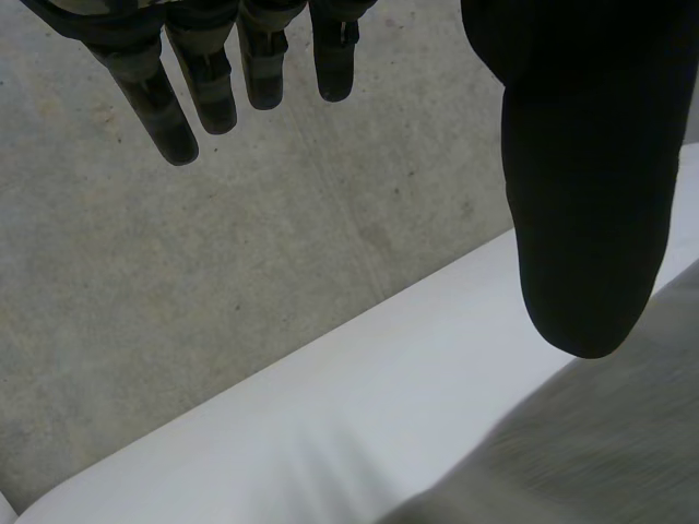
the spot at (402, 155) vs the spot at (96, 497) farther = spot at (402, 155)
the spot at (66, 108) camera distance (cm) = 54.9
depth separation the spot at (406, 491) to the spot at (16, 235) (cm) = 24.3
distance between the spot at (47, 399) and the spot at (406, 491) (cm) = 50.9
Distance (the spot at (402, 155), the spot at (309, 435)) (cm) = 47.0
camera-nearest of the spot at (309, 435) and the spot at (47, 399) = spot at (309, 435)
